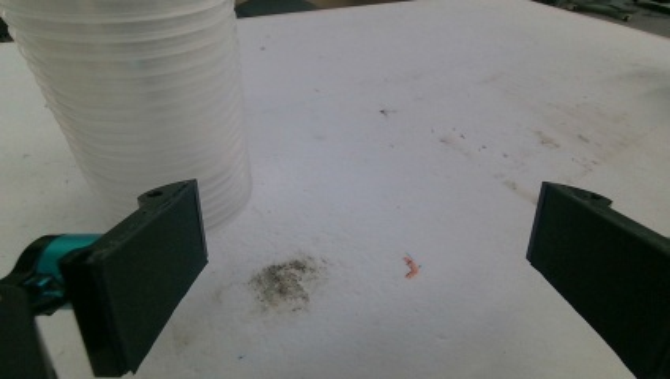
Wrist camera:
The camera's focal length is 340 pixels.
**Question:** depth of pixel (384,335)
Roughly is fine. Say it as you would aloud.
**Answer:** thirteen centimetres

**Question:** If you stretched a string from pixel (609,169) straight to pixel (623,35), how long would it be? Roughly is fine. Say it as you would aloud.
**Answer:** forty centimetres

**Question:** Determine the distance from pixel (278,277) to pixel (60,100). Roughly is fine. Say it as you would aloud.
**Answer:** ten centimetres

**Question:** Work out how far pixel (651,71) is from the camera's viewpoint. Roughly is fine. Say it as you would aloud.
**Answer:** thirty-seven centimetres

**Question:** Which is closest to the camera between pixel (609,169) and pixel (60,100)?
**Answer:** pixel (60,100)

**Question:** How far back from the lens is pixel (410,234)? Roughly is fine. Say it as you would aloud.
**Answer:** sixteen centimetres

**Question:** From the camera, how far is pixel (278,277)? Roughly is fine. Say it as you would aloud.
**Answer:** fourteen centimetres

